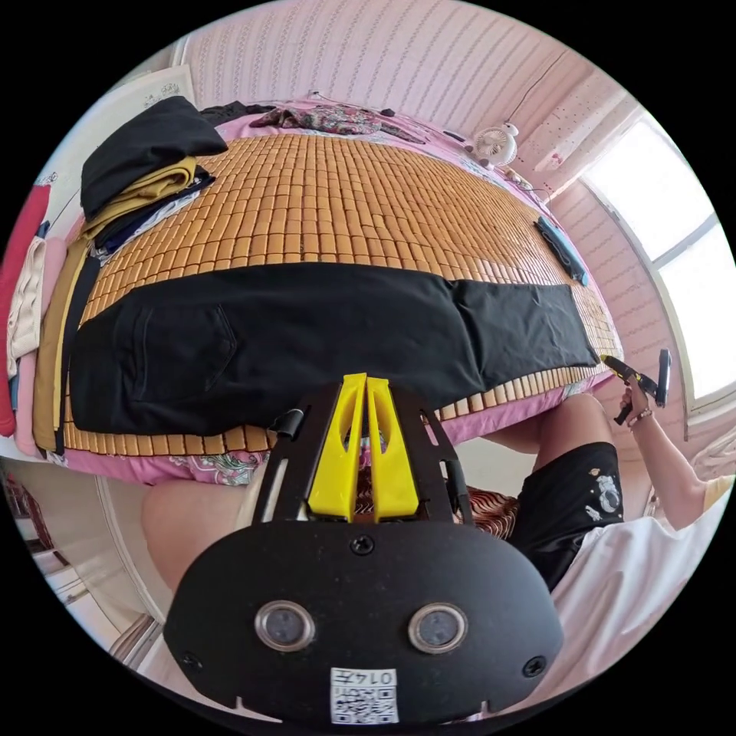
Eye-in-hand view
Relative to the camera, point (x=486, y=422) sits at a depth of 268 millimetres.
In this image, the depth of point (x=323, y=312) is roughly 216 millimetres.
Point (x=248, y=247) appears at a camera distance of 220 millimetres.
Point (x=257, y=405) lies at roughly 177 millimetres from the camera.
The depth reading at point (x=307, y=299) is 215 millimetres.
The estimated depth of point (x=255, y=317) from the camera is 193 millimetres.
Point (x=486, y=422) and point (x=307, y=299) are 273 millimetres apart.
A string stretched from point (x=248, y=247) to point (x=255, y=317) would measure 115 millimetres.
